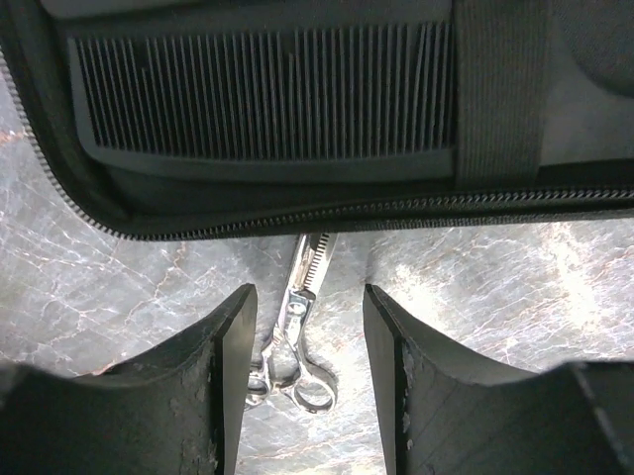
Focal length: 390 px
Checking: how far is the surface at (529, 78) from my camera right now in centimetres? No need to be exact. Tell me briefly.
Its depth is about 8 centimetres.
For this image, determine the depth of the surface at (277, 324). Give it in centimetres. No need to be exact. Tell me briefly.
17 centimetres, roughly.
Find the distance between the surface at (308, 372) and the camera. Give it in centimetres. No need to be exact. Tell me briefly.
19 centimetres or so.
